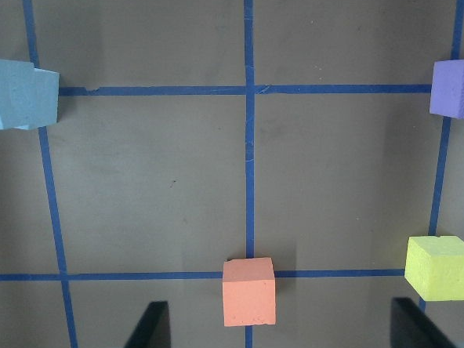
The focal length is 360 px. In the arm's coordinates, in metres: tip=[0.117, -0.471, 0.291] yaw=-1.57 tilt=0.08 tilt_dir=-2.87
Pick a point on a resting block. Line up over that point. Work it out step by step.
Resting block: pixel (443, 266)
Going straight down, the gripper lands at: (256, 180)
Offset right in the picture ≈ 0.212 m
Offset up in the picture ≈ -0.096 m
Picture right, in the arm's axes = (cos(yaw), sin(yaw)) = (cos(-1.57), sin(-1.57)) = (0.001, -1.000)
Picture up, in the arm's axes = (-sin(yaw), cos(yaw)) = (1.000, 0.001)
Move = offset right × picture right + offset up × picture up = 0.212 × (0.001, -1.000) + (-0.096) × (1.000, 0.001) = (-0.096, -0.212) m
Goal = tip + move = (0.117, -0.471) + (-0.096, -0.212) = (0.021, -0.683) m
Length of the move = √((-0.096)² + (-0.212)²) = 0.233 m
Lined up already (within 0.02 m)? 0.233 ≥ 0.02, so no
